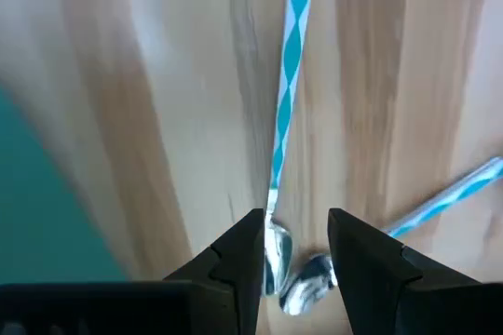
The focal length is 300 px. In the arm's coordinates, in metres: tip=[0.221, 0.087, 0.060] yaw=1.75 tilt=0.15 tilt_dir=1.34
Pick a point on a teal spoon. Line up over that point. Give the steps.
Teal spoon: pixel (283, 148)
Where the gripper would land: (271, 158)
Gap right in the image: about 0.006 m
Gap up in the image: about 0.007 m
Image right, in the arm's axes = (cos(yaw), sin(yaw)) = (cos(1.75), sin(1.75)) = (-0.178, 0.984)
Image up, in the arm's axes = (-sin(yaw), cos(yaw)) = (-0.984, -0.178)
Move = gap right * image right + gap up * image up = 0.006 * (-0.178, 0.984) + 0.007 * (-0.984, -0.178) = (-0.008, 0.005) m
New position = tip + move = (0.221, 0.087) + (-0.008, 0.005) = (0.213, 0.092) m
Length of the move = sqrt((-0.008)^2 + 0.005^2) = 0.009 m
Already lined up (within 0.02 m)? 0.009 < 0.02, so yes
